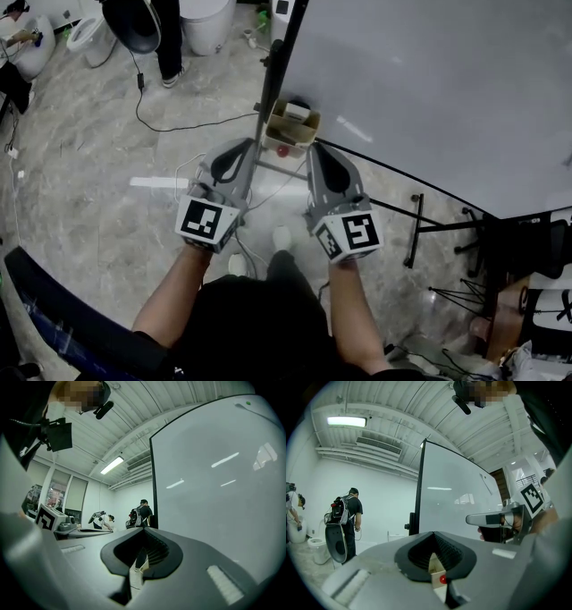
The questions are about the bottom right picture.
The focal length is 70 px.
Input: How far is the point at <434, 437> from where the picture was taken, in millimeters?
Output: 1257 millimeters
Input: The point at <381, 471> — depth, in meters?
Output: 1.785 meters
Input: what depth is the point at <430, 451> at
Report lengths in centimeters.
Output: 43.4 centimeters
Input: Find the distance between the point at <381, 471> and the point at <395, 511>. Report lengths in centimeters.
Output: 133.3 centimeters
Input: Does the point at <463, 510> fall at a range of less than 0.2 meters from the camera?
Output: no
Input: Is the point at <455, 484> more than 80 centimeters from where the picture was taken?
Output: no
